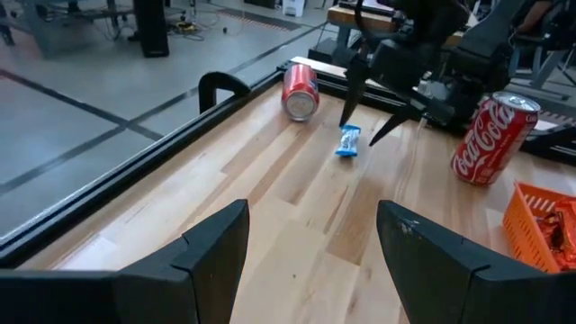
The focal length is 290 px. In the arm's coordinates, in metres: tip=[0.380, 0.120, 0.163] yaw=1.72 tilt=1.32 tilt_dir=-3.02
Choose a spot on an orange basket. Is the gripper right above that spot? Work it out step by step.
Orange basket: at (535, 199)
Spot straight below the gripper: below the image
Gap right in the image ≈ 0.296 m
Gap up in the image ≈ 0.183 m
Image right, in the arm's axes = (cos(yaw), sin(yaw)) = (cos(1.72), sin(1.72)) = (-0.149, 0.989)
Image up, in the arm's axes = (-sin(yaw), cos(yaw)) = (-0.989, -0.149)
Move = gap right × image right + gap up × image up = 0.296 × (-0.149, 0.989) + 0.183 × (-0.989, -0.149) = (-0.225, 0.265) m
Goal = tip + move = (0.380, 0.120) + (-0.225, 0.265) = (0.155, 0.385) m
Length of the move = √((-0.225)² + 0.265²) = 0.348 m
Lined up (within 0.02 m)? 0.348 ≥ 0.02, so no
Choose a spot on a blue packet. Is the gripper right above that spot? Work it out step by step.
Blue packet: at (346, 149)
Spot straight below the gripper: below the image
Gap right in the image ≈ 0.088 m
Gap up in the image ≈ 0.292 m
Image right, in the arm's axes = (cos(yaw), sin(yaw)) = (cos(1.72), sin(1.72)) = (-0.149, 0.989)
Image up, in the arm's axes = (-sin(yaw), cos(yaw)) = (-0.989, -0.149)
Move = gap right × image right + gap up × image up = 0.088 × (-0.149, 0.989) + 0.292 × (-0.989, -0.149) = (-0.302, 0.044) m
Goal = tip + move = (0.380, 0.120) + (-0.302, 0.044) = (0.078, 0.164) m
Length of the move = √((-0.302)² + 0.044²) = 0.305 m
Lined up (within 0.02 m)? 0.305 ≥ 0.02, so no
